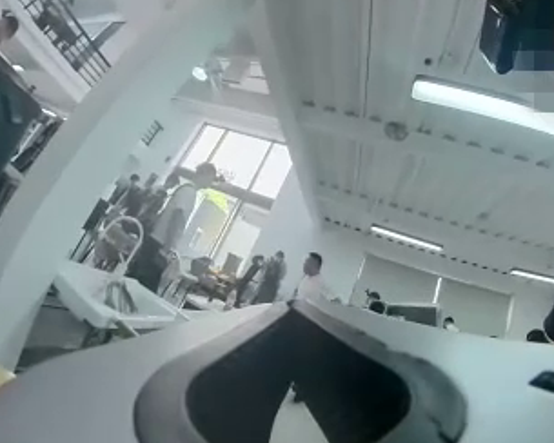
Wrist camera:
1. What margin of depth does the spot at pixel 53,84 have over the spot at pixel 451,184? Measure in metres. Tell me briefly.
Close to 1.63 m.
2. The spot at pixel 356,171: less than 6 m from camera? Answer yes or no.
Yes
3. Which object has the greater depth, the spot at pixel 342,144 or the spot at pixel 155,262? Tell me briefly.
The spot at pixel 342,144 is deeper.
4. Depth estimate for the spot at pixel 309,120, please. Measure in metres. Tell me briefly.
Roughly 2.49 m from the viewpoint.
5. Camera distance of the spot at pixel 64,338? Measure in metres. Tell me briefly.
1.02 m or so.
